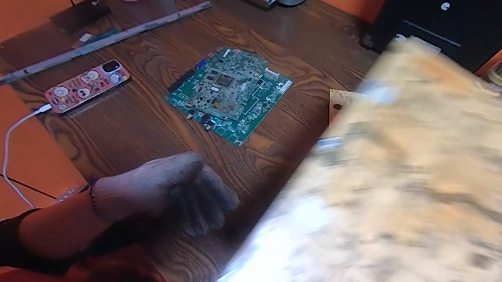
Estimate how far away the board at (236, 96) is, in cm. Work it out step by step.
Edges: (263, 58), (204, 129)
Real size ≈ 18.4 cm
Size in the image = √((263 - 204)² + (129 - 58)²) = 92 px
Focal length ≈ 230 px
Distance = focal length · real size / size in the image = 230 · 18.4 / 92 = 46.0 cm
